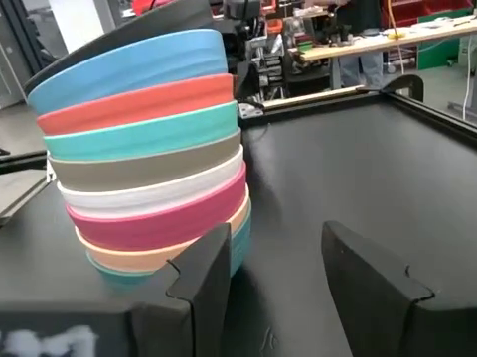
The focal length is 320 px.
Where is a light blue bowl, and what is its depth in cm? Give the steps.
Pixel: (178, 56)
Edge pixels: (32, 90), (222, 47)
Size in pixels = √((222 − 32)² + (90 − 47)²) = 195 px
Actual size ≈ 11.9 cm
Distance = focal length × actual size / size in pixels = 320 × 11.9 / 195 = 19.5 cm
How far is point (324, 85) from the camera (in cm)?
257.0
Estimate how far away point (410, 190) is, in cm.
38.8
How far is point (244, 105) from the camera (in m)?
0.762
